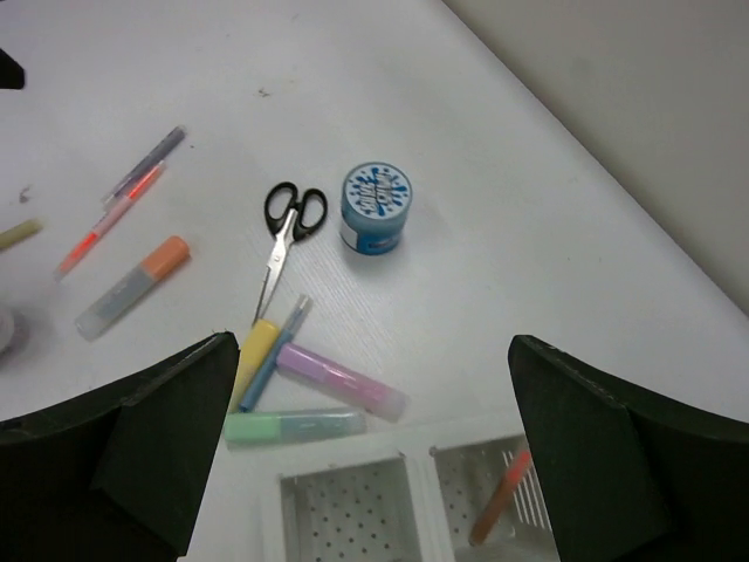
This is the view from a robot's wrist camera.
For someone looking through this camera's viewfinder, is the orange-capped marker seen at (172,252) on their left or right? Left
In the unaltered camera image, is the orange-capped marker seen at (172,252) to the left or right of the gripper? Left
